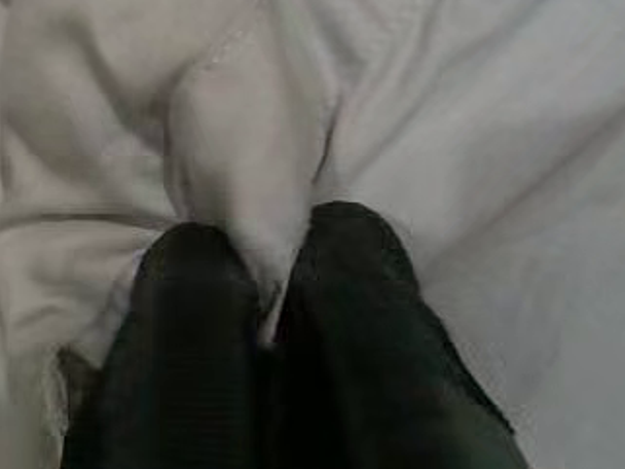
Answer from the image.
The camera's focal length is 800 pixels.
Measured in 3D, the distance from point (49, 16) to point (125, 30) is one centimetre.
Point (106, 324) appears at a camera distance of nine centimetres.
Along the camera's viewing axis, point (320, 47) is ten centimetres out.
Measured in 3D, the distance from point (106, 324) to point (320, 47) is four centimetres.
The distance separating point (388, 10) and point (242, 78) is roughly two centimetres.
